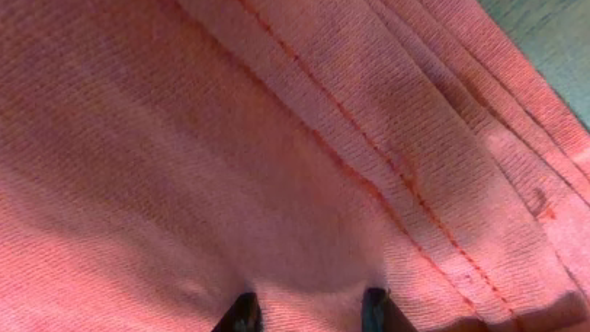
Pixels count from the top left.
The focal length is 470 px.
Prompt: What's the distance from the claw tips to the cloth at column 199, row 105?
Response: 51 mm

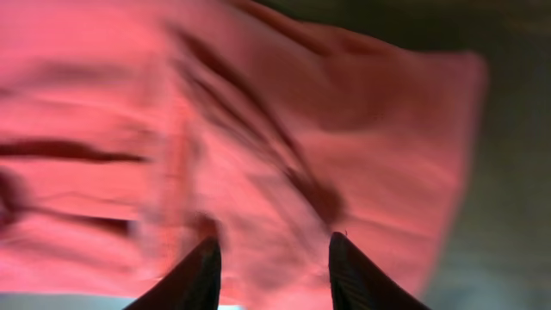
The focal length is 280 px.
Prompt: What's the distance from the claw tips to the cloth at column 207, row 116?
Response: 88 mm

